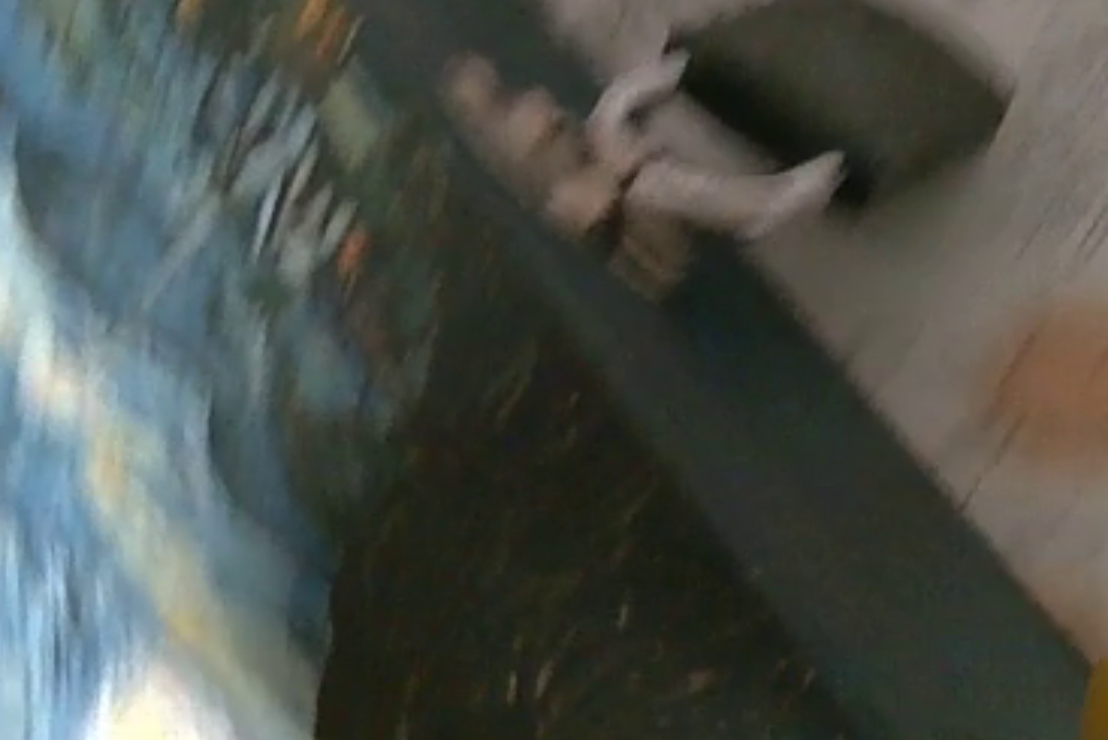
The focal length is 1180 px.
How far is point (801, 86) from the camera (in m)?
0.133
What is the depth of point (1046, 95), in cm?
14.3
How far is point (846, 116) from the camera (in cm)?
13.1
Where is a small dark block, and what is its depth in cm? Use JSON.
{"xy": [843, 92], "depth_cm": 13.3}
